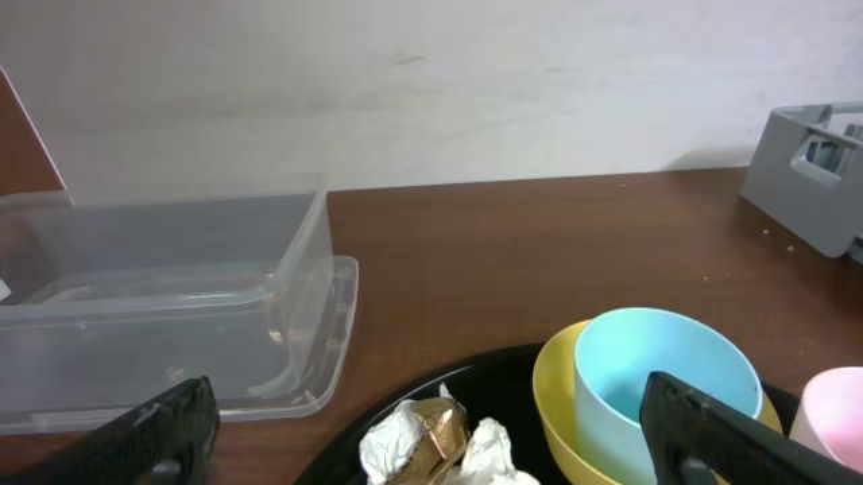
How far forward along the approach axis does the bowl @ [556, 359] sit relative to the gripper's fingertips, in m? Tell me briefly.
0.136 m.
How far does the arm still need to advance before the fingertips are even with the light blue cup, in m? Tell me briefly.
Estimated 0.116 m.
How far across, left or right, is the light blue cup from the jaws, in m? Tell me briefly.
Close to 0.110 m right.
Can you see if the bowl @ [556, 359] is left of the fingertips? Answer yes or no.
no
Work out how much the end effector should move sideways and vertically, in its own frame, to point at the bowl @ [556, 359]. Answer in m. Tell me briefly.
You'd move 0.075 m right and 0.107 m down.
